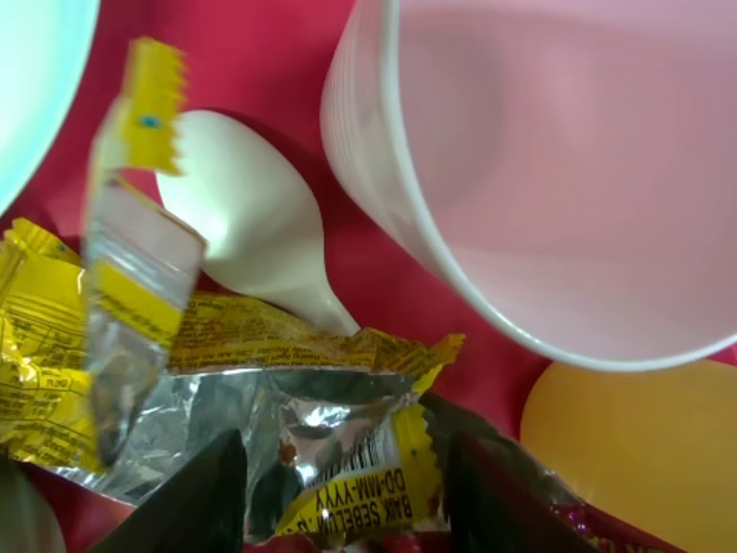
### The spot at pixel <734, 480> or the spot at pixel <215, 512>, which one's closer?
Of the spot at pixel <734, 480> and the spot at pixel <215, 512>, the one nearer the lens is the spot at pixel <215, 512>.

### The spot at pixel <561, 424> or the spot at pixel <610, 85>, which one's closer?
Of the spot at pixel <561, 424> and the spot at pixel <610, 85>, the one nearer the lens is the spot at pixel <610, 85>.

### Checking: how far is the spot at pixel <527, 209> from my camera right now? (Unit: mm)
The range from the camera to the spot at pixel <527, 209> is 115 mm.

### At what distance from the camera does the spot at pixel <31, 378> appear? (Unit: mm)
The z-distance from the camera to the spot at pixel <31, 378> is 105 mm.

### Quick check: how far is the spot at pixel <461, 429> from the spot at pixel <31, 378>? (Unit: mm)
The straight-line distance between the spot at pixel <461, 429> and the spot at pixel <31, 378> is 92 mm.

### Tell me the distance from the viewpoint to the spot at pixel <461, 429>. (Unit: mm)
Along the camera's viewing axis, the spot at pixel <461, 429> is 96 mm out.

